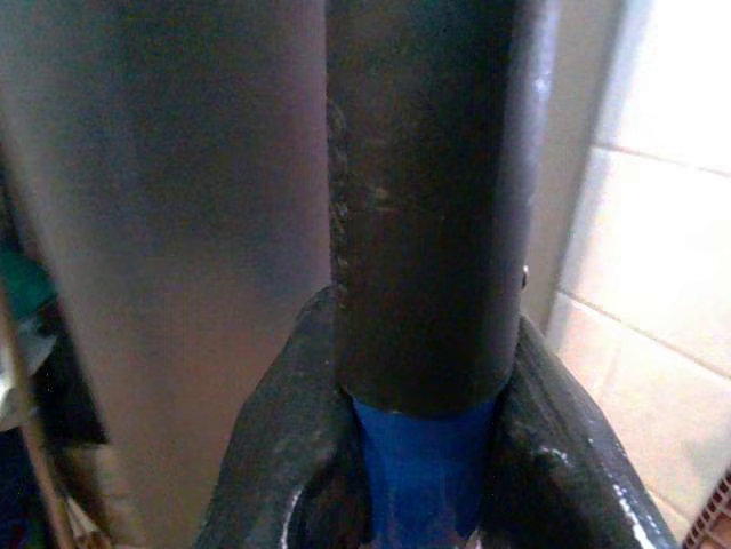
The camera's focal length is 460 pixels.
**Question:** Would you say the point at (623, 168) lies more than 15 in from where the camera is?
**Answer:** Yes.

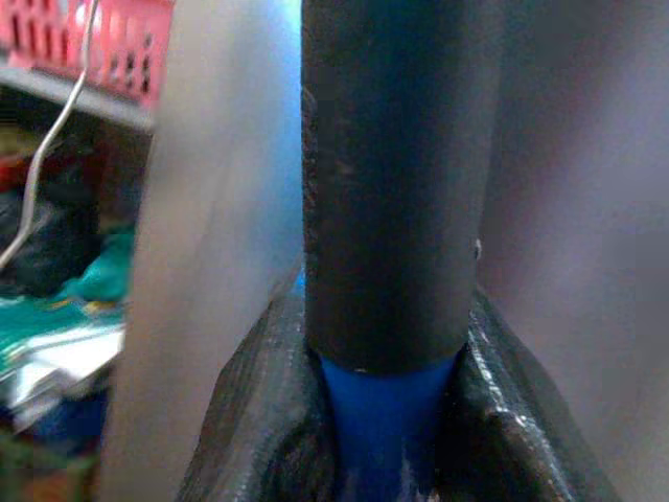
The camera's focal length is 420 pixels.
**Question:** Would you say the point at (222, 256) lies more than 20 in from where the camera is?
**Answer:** No.

